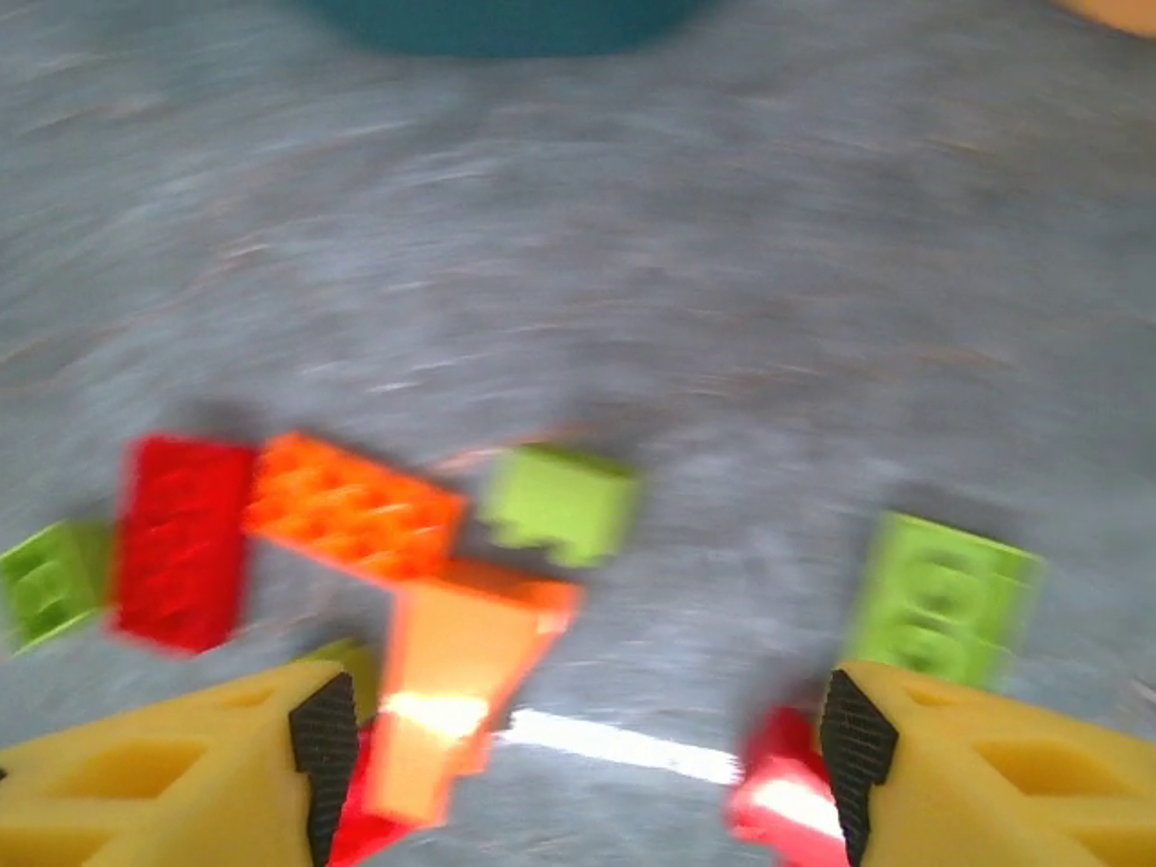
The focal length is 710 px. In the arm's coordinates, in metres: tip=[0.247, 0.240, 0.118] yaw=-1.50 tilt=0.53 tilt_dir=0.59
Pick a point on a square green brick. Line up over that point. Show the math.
Square green brick: at (55, 577)
Spot straight below the gripper: (693, 555)
Gap right in the picture ≈ -0.203 m
Gap up in the picture ≈ -0.013 m
Picture right, in the arm's axes = (cos(yaw), sin(yaw)) = (cos(-1.50), sin(-1.50)) = (0.071, -0.997)
Picture up, in the arm's axes = (-sin(yaw), cos(yaw)) = (0.997, 0.071)
Move = gap right * picture right + gap up * picture up = -0.203 * (0.071, -0.997) + (-0.013) * (0.997, 0.071) = (-0.027, 0.201) m
New position = tip + move = (0.247, 0.240) + (-0.027, 0.201) = (0.220, 0.441) m
Length of the move = sqrt((-0.027)^2 + 0.201^2) = 0.203 m
Already lined up (within 0.02 m)? 0.203 >= 0.02, so no
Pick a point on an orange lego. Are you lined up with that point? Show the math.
Orange lego: at (331, 504)
Spot straight below the gripper: (693, 555)
Gap right in the picture ≈ -0.107 m
Gap up in the picture ≈ 0.012 m
Picture right, in the arm's axes = (cos(yaw), sin(yaw)) = (cos(-1.50), sin(-1.50)) = (0.071, -0.997)
Picture up, in the arm's axes = (-sin(yaw), cos(yaw)) = (0.997, 0.071)
Move = gap right * picture right + gap up * picture up = -0.107 * (0.071, -0.997) + 0.012 * (0.997, 0.071) = (0.004, 0.108) m
New position = tip + move = (0.247, 0.240) + (0.004, 0.108) = (0.251, 0.348) m
Length of the move = sqrt(0.004^2 + 0.108^2) = 0.108 m
Lined up (within 0.02 m)? 0.108 >= 0.02, so no
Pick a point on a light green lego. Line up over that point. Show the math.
Light green lego: at (560, 497)
Spot straight below the gripper: (693, 555)
Gap right in the picture ≈ -0.029 m
Gap up in the picture ≈ 0.018 m
Picture right, in the arm's axes = (cos(yaw), sin(yaw)) = (cos(-1.50), sin(-1.50)) = (0.071, -0.997)
Picture up, in the arm's axes = (-sin(yaw), cos(yaw)) = (0.997, 0.071)
Move = gap right * picture right + gap up * picture up = -0.029 * (0.071, -0.997) + 0.018 * (0.997, 0.071) = (0.016, 0.030) m
New position = tip + move = (0.247, 0.240) + (0.016, 0.030) = (0.263, 0.270) m
Length of the move = sqrt(0.016^2 + 0.030^2) = 0.034 m
Already lined up (within 0.02 m)? 0.034 >= 0.02, so no
